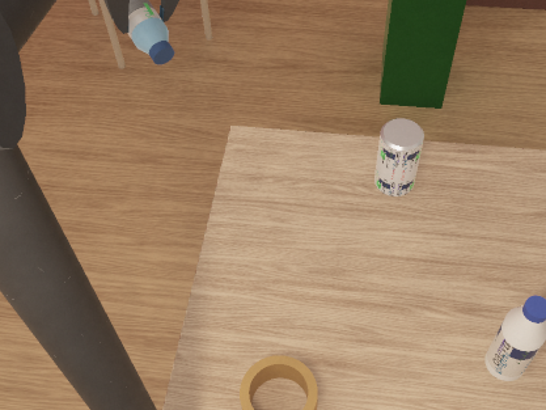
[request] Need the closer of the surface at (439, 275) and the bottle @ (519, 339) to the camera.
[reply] the bottle @ (519, 339)
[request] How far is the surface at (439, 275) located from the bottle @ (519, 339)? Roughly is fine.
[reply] 8 inches
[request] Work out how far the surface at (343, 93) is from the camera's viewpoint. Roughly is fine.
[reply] 101 inches
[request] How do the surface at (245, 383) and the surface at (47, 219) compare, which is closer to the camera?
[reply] the surface at (47, 219)
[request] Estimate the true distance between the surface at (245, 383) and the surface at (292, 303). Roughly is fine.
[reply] 6 inches
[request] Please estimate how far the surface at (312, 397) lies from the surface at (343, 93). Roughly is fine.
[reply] 73 inches
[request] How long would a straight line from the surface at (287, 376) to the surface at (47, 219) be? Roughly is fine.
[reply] 25 inches
